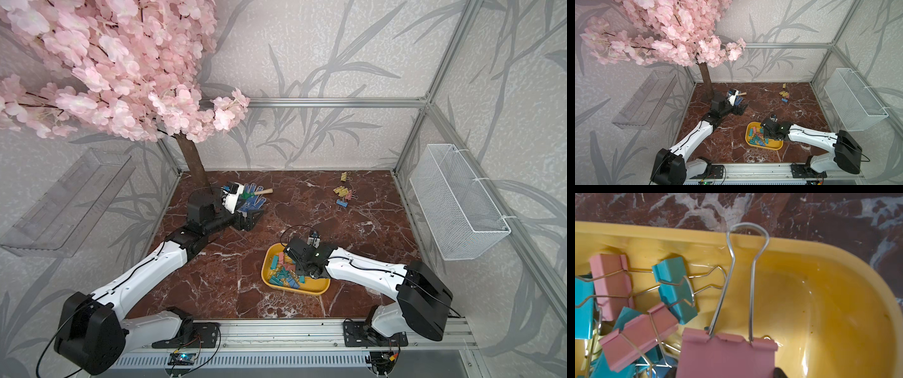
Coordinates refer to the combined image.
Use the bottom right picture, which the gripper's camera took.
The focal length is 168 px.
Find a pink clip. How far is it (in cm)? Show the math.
Position in the image: (725, 360)
Endpoints: (679, 359), (774, 369)
Span in the image = √((774 − 679)² + (369 − 359)²) = 96 px
Real span ≈ 4.9 cm
Depth = focal length × real span / span in the image = 168 × 4.9 / 96 = 8.6 cm
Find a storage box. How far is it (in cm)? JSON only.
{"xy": [840, 251], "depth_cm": 7.8}
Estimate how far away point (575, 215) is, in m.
0.164
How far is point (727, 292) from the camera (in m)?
0.149
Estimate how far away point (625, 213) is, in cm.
15.8
